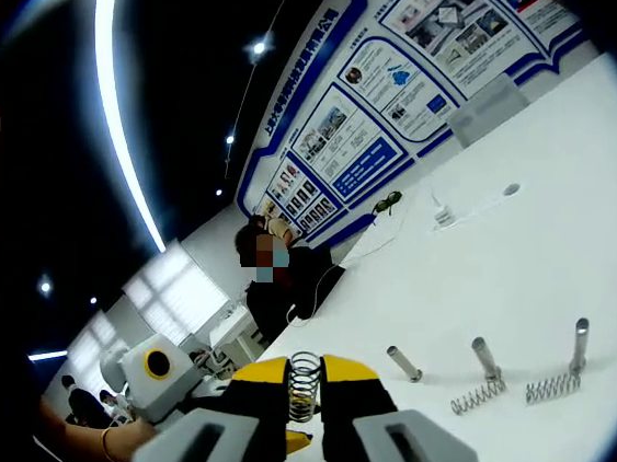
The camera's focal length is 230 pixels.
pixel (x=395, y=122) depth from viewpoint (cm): 196
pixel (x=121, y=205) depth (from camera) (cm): 257
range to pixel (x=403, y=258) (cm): 50
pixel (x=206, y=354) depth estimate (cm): 309
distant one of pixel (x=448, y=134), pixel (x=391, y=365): pixel (x=448, y=134)
